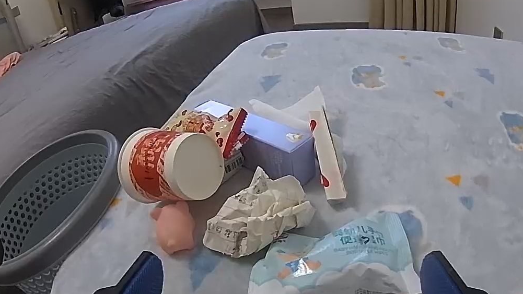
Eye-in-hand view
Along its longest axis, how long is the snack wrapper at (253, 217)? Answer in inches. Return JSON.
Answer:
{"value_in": 3.4}
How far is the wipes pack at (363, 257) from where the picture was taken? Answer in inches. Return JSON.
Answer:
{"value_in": 7.5}
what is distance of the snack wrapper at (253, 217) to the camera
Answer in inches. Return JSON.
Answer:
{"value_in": 9.1}
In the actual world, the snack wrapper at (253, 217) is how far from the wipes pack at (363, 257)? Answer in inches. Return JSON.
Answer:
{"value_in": 3.3}
